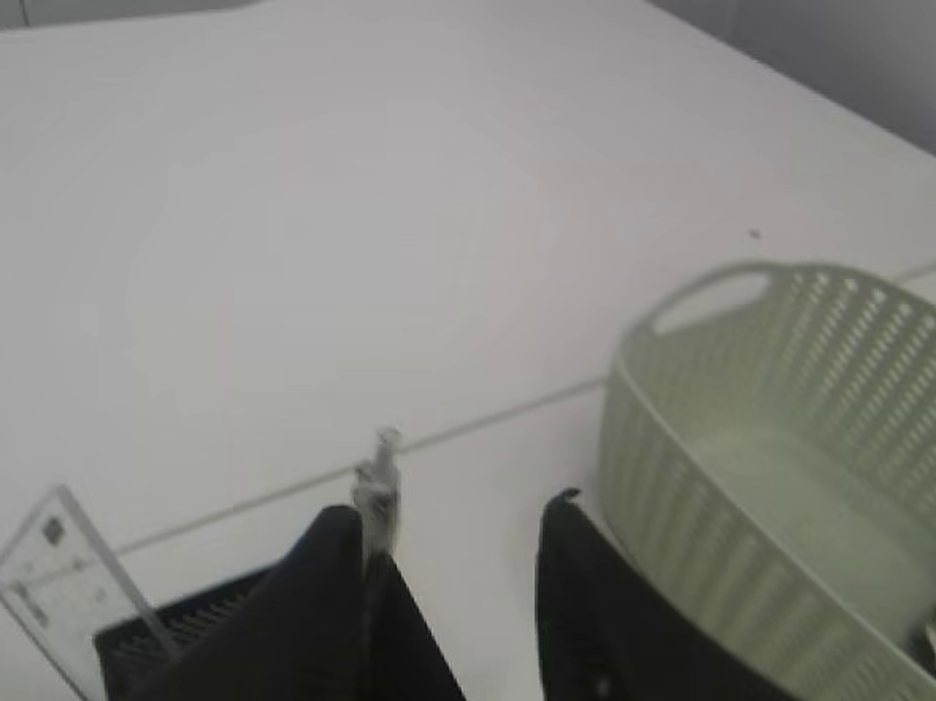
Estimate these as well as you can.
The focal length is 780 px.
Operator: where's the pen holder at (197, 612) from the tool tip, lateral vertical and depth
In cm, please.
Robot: left: 5.9 centimetres, down: 5.1 centimetres, forward: 5.0 centimetres
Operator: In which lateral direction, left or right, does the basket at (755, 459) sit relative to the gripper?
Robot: right
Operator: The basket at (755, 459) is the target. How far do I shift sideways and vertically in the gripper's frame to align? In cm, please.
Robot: right: 14.9 centimetres, down: 10.9 centimetres
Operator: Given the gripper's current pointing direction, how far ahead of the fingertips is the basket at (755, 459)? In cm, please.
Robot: 23.3 centimetres
